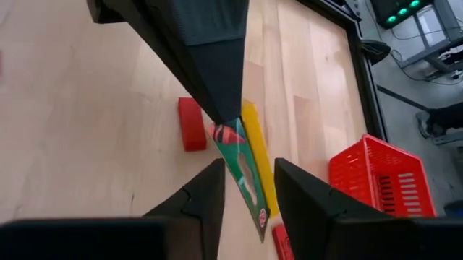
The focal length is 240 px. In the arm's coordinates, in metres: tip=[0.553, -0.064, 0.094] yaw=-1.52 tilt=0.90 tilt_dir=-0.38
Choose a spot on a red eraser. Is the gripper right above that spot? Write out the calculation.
Red eraser: pixel (192, 125)
Spot straight below the gripper: (247, 170)
Offset right in the image ≈ 0.000 m
Offset up in the image ≈ 0.062 m
Image right, in the arm's axes = (cos(yaw), sin(yaw)) = (cos(-1.52), sin(-1.52)) = (0.051, -0.999)
Image up, in the arm's axes = (-sin(yaw), cos(yaw)) = (0.999, 0.051)
Move = offset right × image right + offset up × image up = 0.000 × (0.051, -0.999) + 0.062 × (0.999, 0.051) = (0.062, 0.003) m
Target = tip + move = (0.553, -0.064) + (0.062, 0.003) = (0.615, -0.061) m
Distance to move = √(0.062² + 0.003²) = 0.062 m
Lined up (within 0.02 m)? 0.062 ≥ 0.02, so no
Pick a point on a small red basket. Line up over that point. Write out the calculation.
Small red basket: pixel (377, 172)
Spot straight below the gripper: (247, 170)
Offset right in the image ≈ 0.263 m
Offset up in the image ≈ 0.048 m
Image right, in the arm's axes = (cos(yaw), sin(yaw)) = (cos(-1.52), sin(-1.52)) = (0.051, -0.999)
Image up, in the arm's axes = (-sin(yaw), cos(yaw)) = (0.999, 0.051)
Move = offset right × image right + offset up × image up = 0.263 × (0.051, -0.999) + 0.048 × (0.999, 0.051) = (0.061, -0.260) m
Target = tip + move = (0.553, -0.064) + (0.061, -0.260) = (0.614, -0.324) m
Distance to move = √(0.061² + (-0.260)²) = 0.267 m
Already lined up (within 0.02 m)? 0.267 ≥ 0.02, so no
